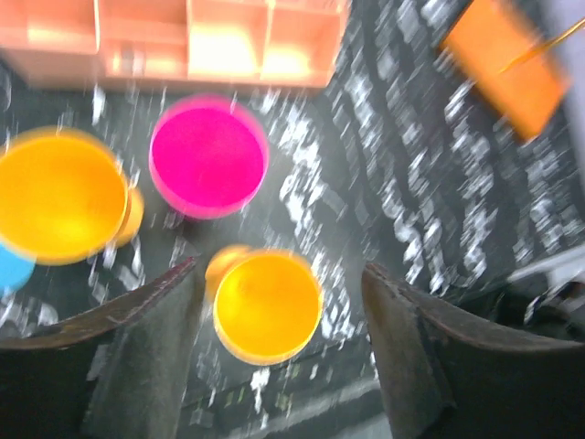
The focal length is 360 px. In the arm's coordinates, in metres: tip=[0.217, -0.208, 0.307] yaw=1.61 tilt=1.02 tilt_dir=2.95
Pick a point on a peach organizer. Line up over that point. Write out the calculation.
Peach organizer: pixel (98, 36)
Where the gripper would land: (201, 262)
Gap right in the image ≈ -0.105 m
Gap up in the image ≈ 0.196 m
Image right, in the arm's axes = (cos(yaw), sin(yaw)) = (cos(1.61), sin(1.61)) = (-0.039, 0.999)
Image up, in the arm's axes = (-sin(yaw), cos(yaw)) = (-0.999, -0.039)
Move = gap right * image right + gap up * image up = -0.105 * (-0.039, 0.999) + 0.196 * (-0.999, -0.039) = (-0.192, -0.113) m
New position = tip + move = (0.217, -0.208) + (-0.192, -0.113) = (0.025, -0.321) m
Distance to move = sqrt((-0.192)^2 + (-0.113)^2) = 0.223 m
Lined up before the move (within 0.02 m)? 0.223 >= 0.02, so no
